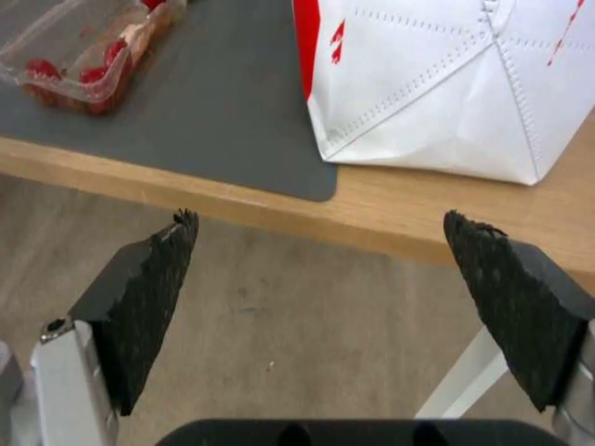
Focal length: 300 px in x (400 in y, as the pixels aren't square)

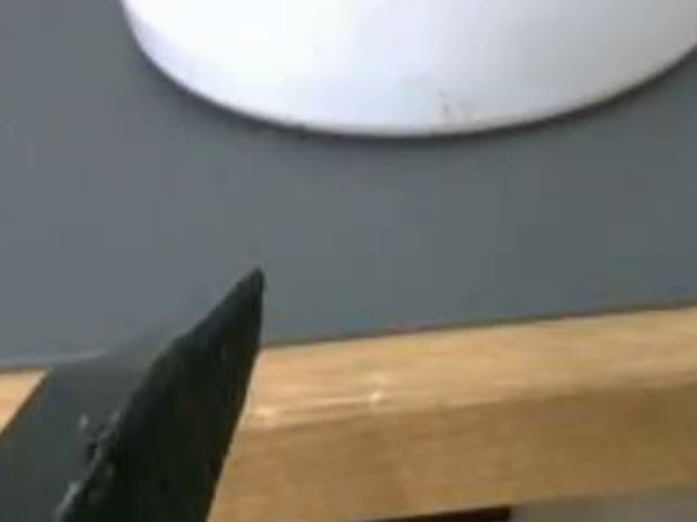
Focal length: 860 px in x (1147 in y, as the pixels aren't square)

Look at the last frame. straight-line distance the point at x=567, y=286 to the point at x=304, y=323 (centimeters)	5
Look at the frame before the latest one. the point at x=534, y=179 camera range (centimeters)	26
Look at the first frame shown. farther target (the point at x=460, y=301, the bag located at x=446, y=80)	point at x=460, y=301
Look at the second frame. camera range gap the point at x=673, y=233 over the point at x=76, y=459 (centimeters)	8
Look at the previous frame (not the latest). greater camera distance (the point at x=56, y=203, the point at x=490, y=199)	point at x=56, y=203
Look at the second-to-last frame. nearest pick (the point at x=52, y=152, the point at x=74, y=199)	point at x=52, y=152
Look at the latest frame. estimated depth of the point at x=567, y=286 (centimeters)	17
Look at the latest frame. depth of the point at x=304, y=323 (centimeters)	17
